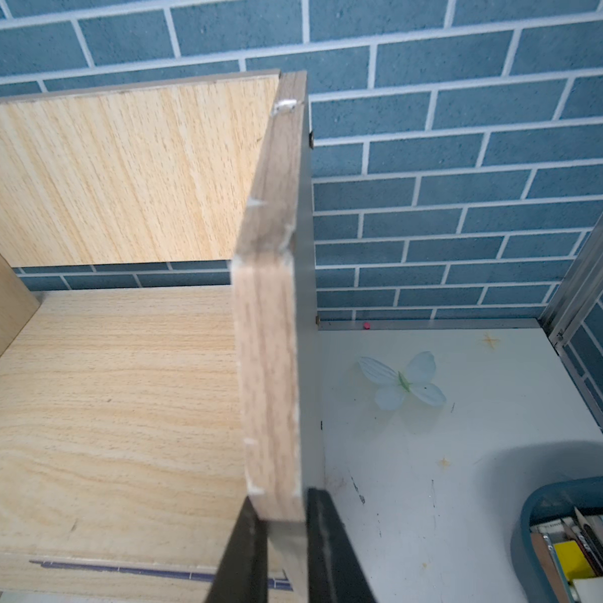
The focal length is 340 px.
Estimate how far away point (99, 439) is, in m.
0.171
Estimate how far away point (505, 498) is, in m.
0.361
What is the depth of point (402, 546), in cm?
33.9
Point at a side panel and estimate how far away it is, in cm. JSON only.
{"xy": [270, 365], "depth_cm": 6.1}
